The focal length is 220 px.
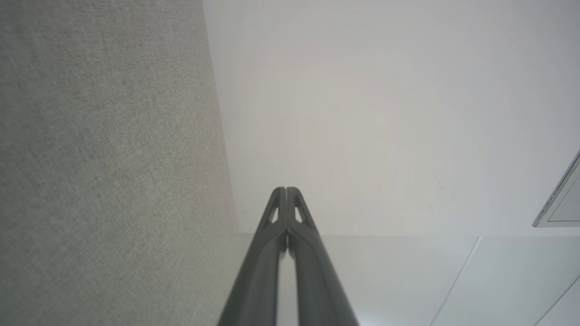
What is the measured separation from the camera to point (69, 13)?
0.412 feet

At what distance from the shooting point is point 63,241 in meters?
0.124

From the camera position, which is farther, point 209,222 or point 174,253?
point 209,222

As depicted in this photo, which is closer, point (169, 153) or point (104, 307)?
point (104, 307)

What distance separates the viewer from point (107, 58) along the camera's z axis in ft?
0.506

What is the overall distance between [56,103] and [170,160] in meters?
0.112

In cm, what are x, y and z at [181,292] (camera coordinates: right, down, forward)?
(-12.5, 15.8, 24.7)

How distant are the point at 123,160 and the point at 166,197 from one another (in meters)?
0.063

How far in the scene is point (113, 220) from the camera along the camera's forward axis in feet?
0.518

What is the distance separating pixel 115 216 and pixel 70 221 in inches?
1.27

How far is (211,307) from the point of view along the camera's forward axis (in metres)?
0.335

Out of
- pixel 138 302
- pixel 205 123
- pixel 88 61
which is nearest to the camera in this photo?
pixel 88 61

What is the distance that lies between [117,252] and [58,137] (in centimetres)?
9.2

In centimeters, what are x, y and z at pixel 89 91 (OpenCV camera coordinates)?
(-13.2, -4.2, 14.1)

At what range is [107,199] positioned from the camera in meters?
0.153

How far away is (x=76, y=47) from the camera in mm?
131

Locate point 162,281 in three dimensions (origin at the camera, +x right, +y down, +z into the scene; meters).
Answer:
(-0.126, 0.126, 0.214)

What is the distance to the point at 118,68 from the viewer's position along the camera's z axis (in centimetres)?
16.4

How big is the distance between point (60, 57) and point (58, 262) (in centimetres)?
12.0

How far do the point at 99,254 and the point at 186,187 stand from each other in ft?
0.377

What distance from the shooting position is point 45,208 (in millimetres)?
114

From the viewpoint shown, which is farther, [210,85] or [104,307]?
[210,85]

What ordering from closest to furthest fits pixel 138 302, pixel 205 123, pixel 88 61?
1. pixel 88 61
2. pixel 138 302
3. pixel 205 123
